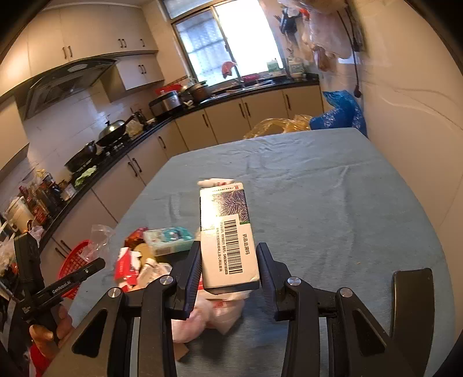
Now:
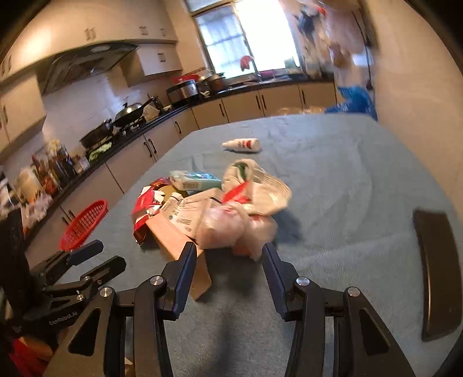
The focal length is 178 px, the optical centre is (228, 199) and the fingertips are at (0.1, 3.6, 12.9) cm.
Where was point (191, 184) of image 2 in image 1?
[163, 250]
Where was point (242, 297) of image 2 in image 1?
[214, 363]
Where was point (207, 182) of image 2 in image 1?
[180, 245]
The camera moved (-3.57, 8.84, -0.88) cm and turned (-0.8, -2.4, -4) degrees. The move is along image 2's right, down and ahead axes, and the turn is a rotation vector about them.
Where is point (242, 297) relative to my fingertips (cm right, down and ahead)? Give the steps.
Match in image 1: (214, 363)
Lens distortion: too large to triangulate
Depth ~ 14.8 cm
Right of the camera ~ 1.3 cm
Down from the camera ~ 9.1 cm
Offset = (right, down, depth) - fingertips = (1.3, 9.1, 14.8) - (0.1, 3.6, 12.9) = (1.2, 5.5, 1.9) cm
Would the fingertips close on that exact spot? no
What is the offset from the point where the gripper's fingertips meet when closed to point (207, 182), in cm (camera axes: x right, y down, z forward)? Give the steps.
Match in image 1: (180, 245)
Lens distortion: small
Corrected for the turn = (180, 245) rotated by (0.8, 2.4, 4) degrees = (185, 239)
Shift in y = 239 - 182 = 57 px
Pixels from centre = 239 - 199 = 40 px
Depth = (focal length * move down - pixels from centre * move ahead) / shift = (178 * 8.84 - 40 * (-0.88)) / 57 = (1573.52 - (-35.2)) / 57 = 1608.72 / 57 = 28.2 cm
Right of the camera = (x - centre x) * depth / focal length = (207 - 228) * 28.2 / 178 = -3.3 cm
Down from the camera = (y - centre y) * depth / focal length = (182 - 199) * 28.2 / 178 = -2.7 cm
Offset = (right, down, depth) - fingertips = (-3.3, -2.7, 28.2) - (0.1, 3.6, 12.9) = (-3.4, -6.3, 15.3) cm
Would the fingertips close on that exact spot? no
